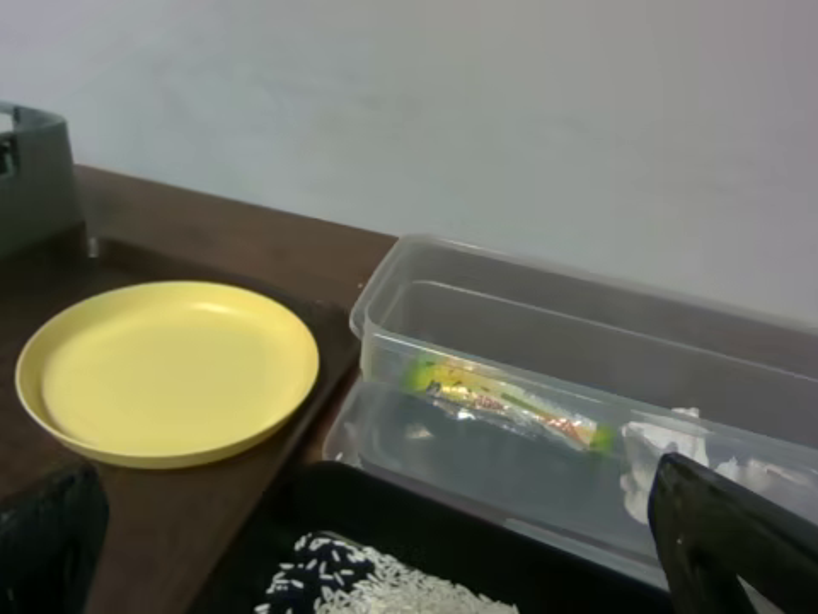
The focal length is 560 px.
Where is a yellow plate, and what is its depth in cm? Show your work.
Position in the image: (169, 369)
Edge pixels: (16, 375), (316, 375)
Size in pixels = 316 − 16 = 300 px
Real size ≈ 18.2 cm
Distance = focal length × real size ÷ size in pixels = 560 × 18.2 ÷ 300 = 34.0 cm
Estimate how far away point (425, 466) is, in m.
0.324
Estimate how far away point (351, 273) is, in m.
0.542
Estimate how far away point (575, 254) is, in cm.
59.0
